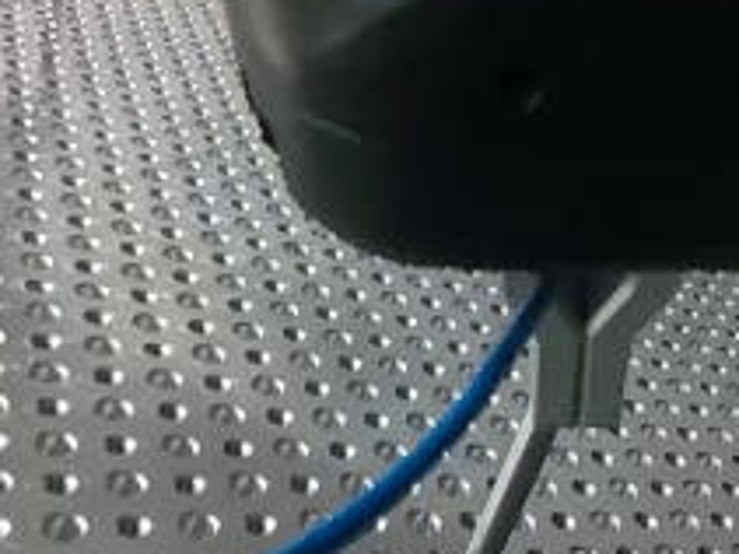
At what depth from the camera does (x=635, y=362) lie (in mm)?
381

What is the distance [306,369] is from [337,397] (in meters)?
0.01

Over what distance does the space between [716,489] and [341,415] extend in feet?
0.39

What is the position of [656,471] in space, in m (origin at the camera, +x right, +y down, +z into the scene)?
(0.088, 0.060, 0.318)

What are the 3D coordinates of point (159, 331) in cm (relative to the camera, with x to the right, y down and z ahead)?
(-5.9, 1.6, 31.2)

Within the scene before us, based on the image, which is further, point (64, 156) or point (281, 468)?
point (64, 156)

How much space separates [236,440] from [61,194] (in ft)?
0.43

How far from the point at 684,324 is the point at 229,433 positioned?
22.1 cm

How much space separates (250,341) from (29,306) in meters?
0.06

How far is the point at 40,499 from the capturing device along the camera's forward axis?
0.24m

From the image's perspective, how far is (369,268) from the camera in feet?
1.27

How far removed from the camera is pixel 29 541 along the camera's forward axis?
0.749 feet

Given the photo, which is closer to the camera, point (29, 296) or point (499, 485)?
point (499, 485)

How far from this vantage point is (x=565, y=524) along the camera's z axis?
0.937ft

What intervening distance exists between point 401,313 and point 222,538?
13.5cm

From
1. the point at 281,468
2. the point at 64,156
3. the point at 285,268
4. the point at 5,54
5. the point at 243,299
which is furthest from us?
the point at 5,54

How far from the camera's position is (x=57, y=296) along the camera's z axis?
1.029ft

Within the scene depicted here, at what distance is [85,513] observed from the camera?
0.24 meters

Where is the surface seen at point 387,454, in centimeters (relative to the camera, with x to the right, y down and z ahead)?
(0.5, 4.9, 29.3)

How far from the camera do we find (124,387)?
0.930ft

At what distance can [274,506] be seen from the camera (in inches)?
10.14

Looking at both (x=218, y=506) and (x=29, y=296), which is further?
(x=29, y=296)

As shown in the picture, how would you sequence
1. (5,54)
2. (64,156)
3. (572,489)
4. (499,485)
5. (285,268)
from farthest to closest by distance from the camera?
(5,54) → (64,156) → (285,268) → (572,489) → (499,485)
